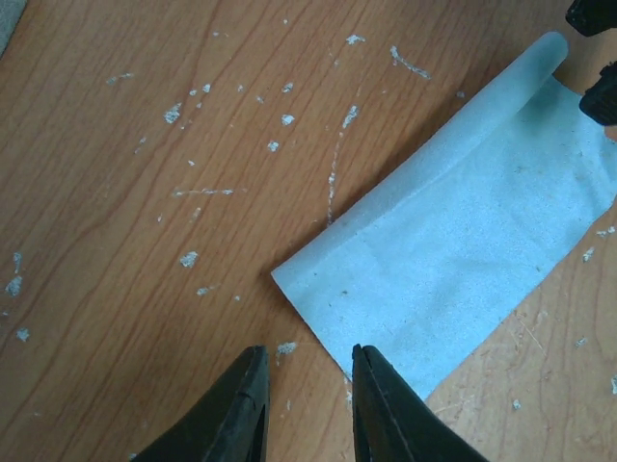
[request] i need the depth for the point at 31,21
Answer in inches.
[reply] About 5.7 in
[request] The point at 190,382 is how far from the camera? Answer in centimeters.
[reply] About 12.6 cm
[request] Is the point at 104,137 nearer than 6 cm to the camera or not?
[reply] No
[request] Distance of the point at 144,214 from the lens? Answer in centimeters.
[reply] About 13.5 cm
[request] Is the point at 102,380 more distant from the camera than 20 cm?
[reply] No
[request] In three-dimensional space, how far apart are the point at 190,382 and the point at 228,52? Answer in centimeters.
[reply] About 12.4 cm
